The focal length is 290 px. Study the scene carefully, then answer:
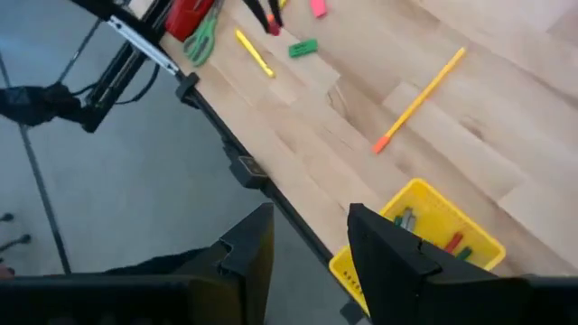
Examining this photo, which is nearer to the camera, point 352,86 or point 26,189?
point 352,86

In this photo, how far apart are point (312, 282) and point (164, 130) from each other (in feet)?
4.138

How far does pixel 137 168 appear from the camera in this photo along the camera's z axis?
1.884 metres

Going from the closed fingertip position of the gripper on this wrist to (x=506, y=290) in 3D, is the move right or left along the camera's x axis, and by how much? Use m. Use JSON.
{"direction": "right", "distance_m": 0.020}

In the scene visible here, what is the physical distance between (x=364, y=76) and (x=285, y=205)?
23.0 centimetres

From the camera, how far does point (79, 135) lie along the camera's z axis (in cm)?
227.3

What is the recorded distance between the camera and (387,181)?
39.9 cm

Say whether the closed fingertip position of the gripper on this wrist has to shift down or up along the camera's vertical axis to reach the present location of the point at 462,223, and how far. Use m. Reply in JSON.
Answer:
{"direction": "down", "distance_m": 0.051}

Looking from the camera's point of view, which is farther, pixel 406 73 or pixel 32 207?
pixel 32 207

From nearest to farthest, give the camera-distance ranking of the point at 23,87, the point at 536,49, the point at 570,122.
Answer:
the point at 570,122
the point at 536,49
the point at 23,87

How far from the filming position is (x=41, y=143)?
2529 millimetres

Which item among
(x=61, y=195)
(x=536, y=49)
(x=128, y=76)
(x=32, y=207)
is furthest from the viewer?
(x=32, y=207)

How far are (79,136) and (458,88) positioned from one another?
103.61 inches

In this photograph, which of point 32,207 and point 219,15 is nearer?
point 219,15

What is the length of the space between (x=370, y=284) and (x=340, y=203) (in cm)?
34.2

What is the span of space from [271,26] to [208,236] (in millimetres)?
1433

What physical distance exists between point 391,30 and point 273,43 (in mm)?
202

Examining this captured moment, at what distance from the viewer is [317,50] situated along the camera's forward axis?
479mm

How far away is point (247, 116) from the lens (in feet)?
1.712

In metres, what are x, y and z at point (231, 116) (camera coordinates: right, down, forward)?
(-0.100, -0.090, 0.538)

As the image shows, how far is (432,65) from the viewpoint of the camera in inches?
15.62

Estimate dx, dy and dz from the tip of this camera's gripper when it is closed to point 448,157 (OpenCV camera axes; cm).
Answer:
(19.6, -2.8, 26.1)

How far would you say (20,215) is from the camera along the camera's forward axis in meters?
2.469

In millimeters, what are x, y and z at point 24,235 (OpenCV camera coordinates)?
(-2131, 573, 2367)

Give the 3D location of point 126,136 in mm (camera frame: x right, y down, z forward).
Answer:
(-1088, -192, 1992)

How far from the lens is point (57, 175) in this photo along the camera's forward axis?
232.3 cm

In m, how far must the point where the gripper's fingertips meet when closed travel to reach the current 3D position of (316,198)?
0.334
